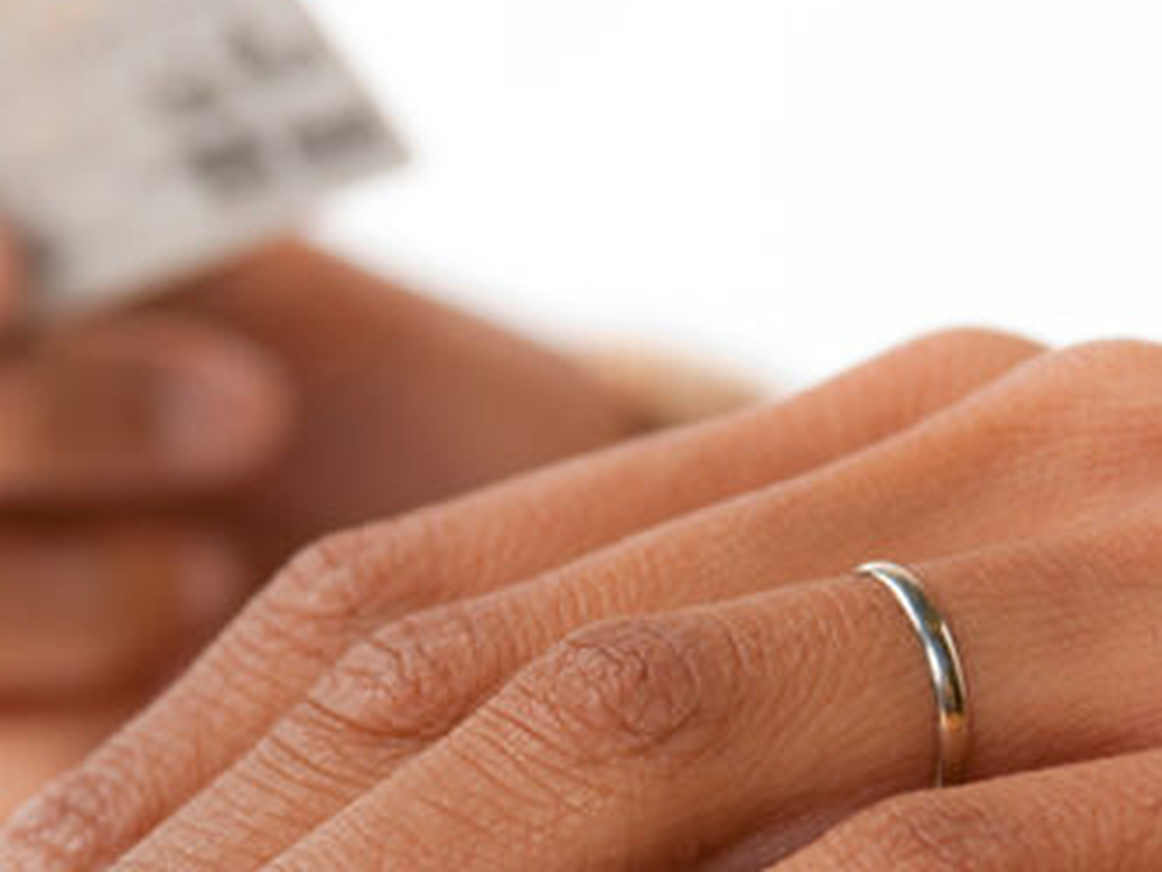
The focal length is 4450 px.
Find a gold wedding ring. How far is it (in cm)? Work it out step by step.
Location: (939, 667)
Opposite edges: (901, 565), (964, 775)
Size in pixels = sqrt((964 - 901)**2 + (775 - 565)**2) = 219 px
Real size ~ 1.8 cm
Depth = focal length * real size / size in pixels = 4450 * 1.8 / 219 = 36.6 cm
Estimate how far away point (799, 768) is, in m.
0.362
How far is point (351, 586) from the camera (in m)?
0.407
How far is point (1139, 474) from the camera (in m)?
0.391
